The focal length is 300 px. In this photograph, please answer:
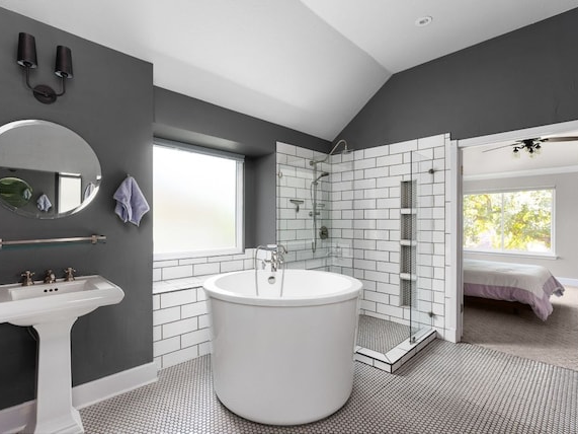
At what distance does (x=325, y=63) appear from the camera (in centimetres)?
303

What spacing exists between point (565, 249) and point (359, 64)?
588cm

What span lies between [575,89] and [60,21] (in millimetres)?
3841

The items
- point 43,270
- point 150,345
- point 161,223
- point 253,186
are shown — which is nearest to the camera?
point 43,270

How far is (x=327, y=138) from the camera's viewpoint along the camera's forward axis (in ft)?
13.5

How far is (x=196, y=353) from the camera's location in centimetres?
269

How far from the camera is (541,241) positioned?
21.0 ft

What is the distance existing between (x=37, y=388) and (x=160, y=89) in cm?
225

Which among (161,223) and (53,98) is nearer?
(53,98)

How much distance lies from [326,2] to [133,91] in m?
1.68

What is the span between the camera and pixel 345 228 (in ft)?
11.2

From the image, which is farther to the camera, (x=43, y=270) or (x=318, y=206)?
(x=318, y=206)

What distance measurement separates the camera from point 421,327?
3.14 m

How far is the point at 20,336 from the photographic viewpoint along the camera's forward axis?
175cm

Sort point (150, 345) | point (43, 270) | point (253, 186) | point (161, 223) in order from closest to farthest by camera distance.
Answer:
point (43, 270), point (150, 345), point (161, 223), point (253, 186)

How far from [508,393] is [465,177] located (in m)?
5.96

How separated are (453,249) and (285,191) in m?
1.82

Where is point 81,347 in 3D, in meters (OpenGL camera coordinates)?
(-1.41, -0.88, -1.98)

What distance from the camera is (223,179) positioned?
3536 millimetres

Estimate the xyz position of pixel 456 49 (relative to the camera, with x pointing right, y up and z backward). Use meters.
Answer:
(1.67, 1.69, -3.10)

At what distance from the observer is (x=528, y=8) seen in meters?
2.54

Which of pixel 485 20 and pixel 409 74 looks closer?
pixel 485 20

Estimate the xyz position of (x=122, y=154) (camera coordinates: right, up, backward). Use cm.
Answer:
(-124, 47, -220)
